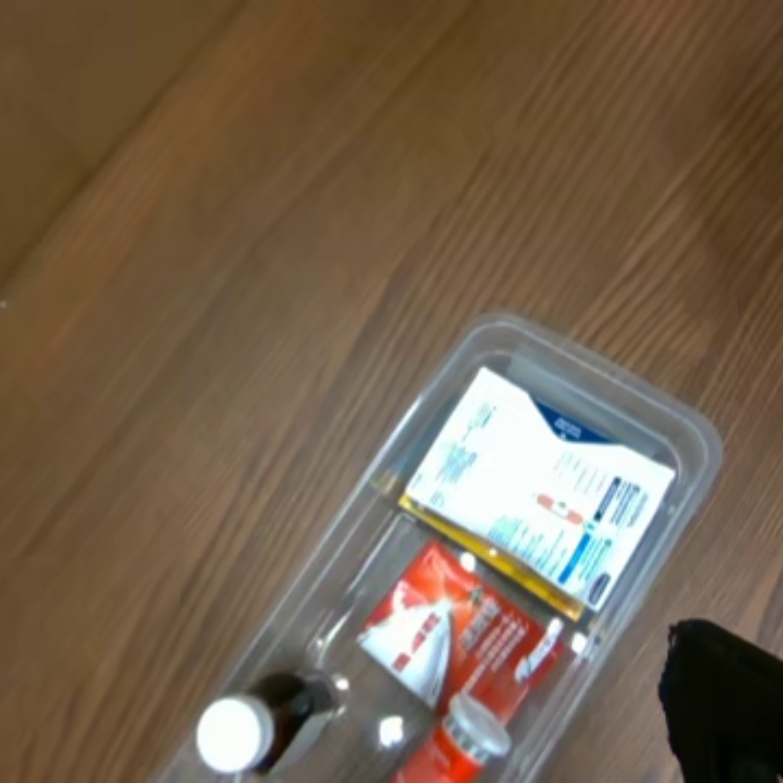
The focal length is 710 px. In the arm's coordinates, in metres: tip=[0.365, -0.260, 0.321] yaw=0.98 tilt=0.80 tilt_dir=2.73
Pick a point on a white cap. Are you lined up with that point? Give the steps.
White cap: pixel (235, 731)
Where the gripper would land if it went straight down: (422, 635)
Error right in the picture ≈ -0.076 m
Error up in the picture ≈ -0.040 m
Picture right, in the arm's axes = (cos(yaw), sin(yaw)) = (cos(0.98), sin(0.98)) = (0.557, 0.830)
Picture up, in the arm's axes = (-sin(yaw), cos(yaw)) = (-0.830, 0.557)
Move = error right × picture right + error up × picture up = -0.076 × (0.557, 0.830) + (-0.040) × (-0.830, 0.557) = (-0.009, -0.085) m
Target = tip + move = (0.365, -0.260) + (-0.009, -0.085) = (0.356, -0.345) m
Length of the move = √((-0.009)² + (-0.085)²) = 0.085 m
Lined up (within 0.02 m)? 0.085 ≥ 0.02, so no
